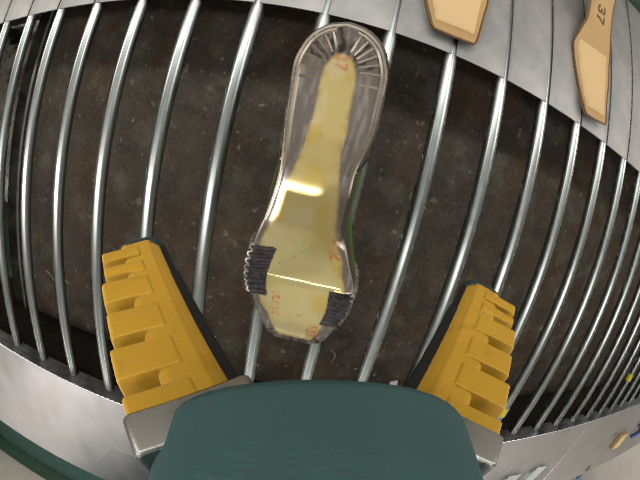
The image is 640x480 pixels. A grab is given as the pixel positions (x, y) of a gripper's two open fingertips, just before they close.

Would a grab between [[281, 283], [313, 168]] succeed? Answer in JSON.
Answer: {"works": false, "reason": "too_narrow"}

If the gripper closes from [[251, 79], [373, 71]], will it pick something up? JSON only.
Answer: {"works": false, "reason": "finger_hits_object"}

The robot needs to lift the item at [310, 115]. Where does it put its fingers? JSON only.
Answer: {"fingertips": [[249, 203], [363, 212]]}

